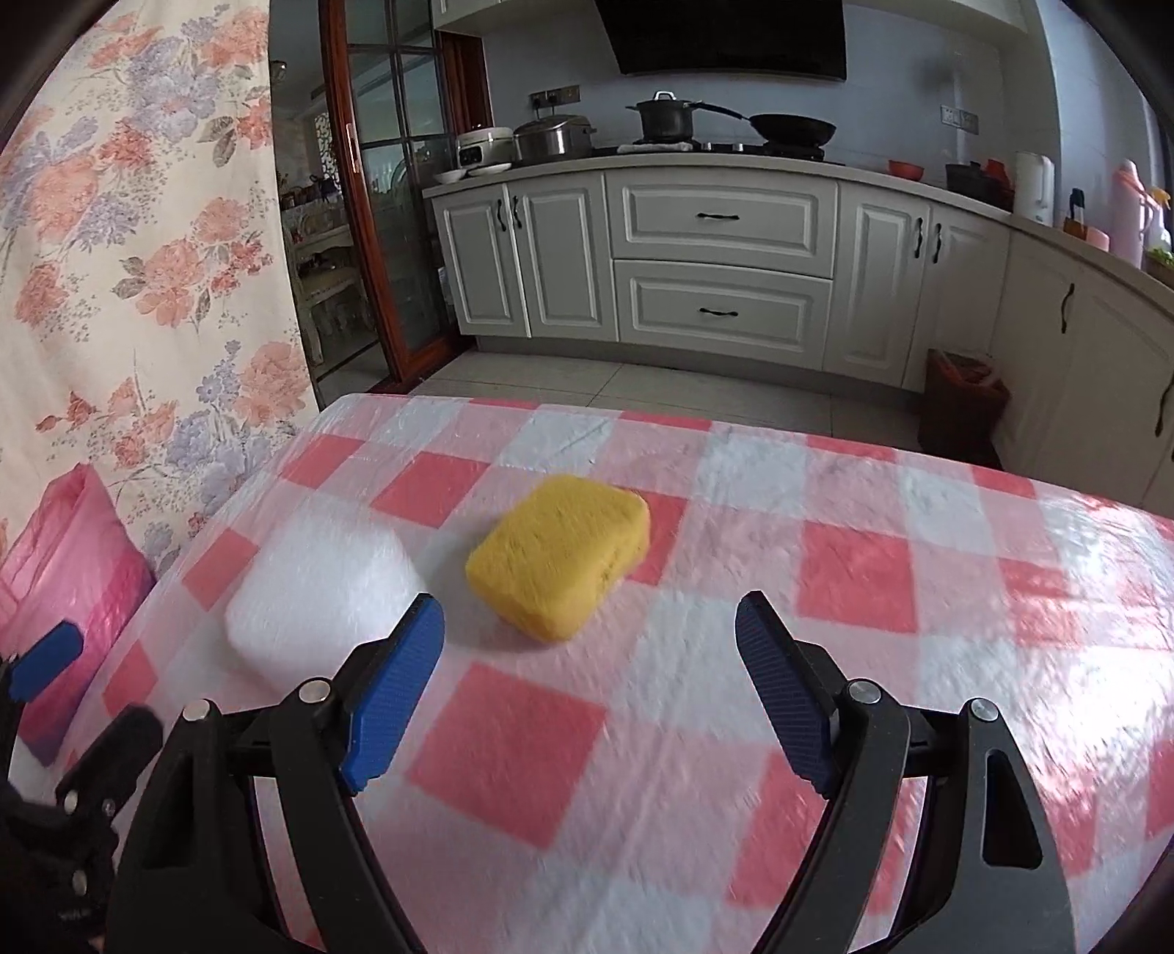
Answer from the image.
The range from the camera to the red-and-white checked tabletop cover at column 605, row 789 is 0.122 m.
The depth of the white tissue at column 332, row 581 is 0.136 m.
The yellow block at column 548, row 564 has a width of 0.068 m.
